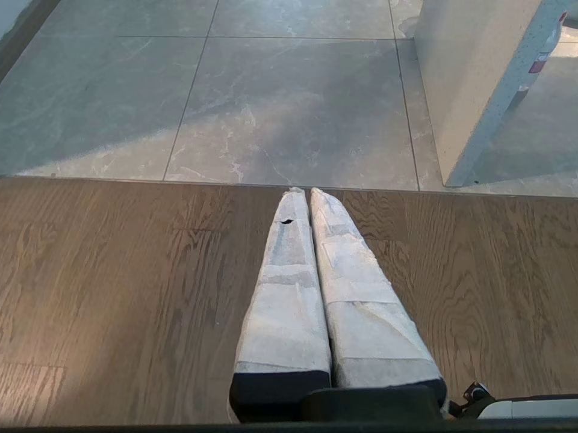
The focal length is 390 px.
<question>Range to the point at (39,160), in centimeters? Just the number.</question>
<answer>98.2</answer>
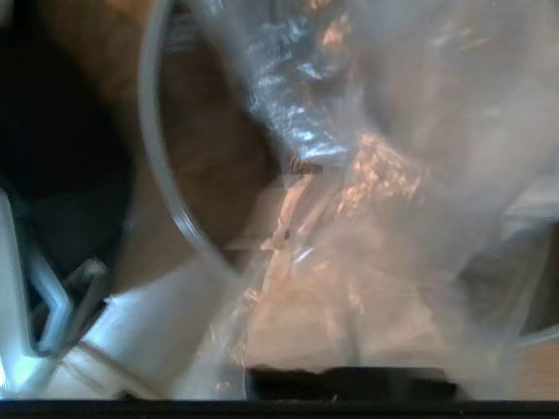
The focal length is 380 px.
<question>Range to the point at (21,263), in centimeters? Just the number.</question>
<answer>38.4</answer>
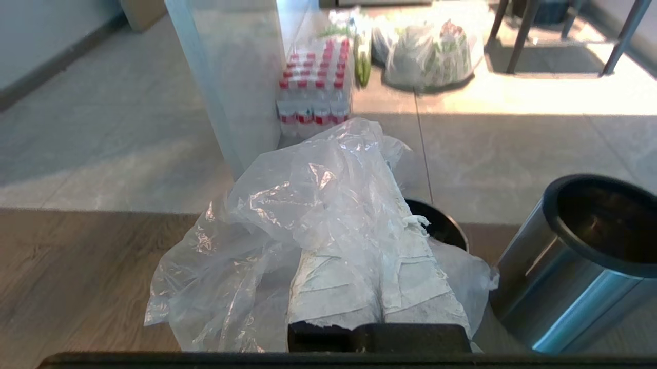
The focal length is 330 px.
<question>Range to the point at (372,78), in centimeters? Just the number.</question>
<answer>151.2</answer>
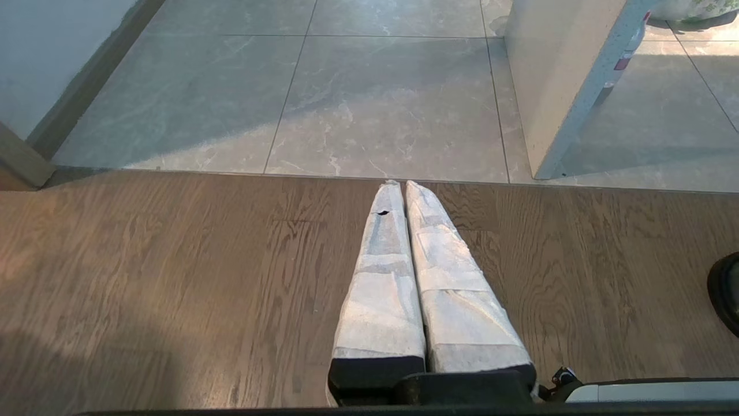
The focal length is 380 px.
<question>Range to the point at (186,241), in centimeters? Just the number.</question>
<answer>85.4</answer>
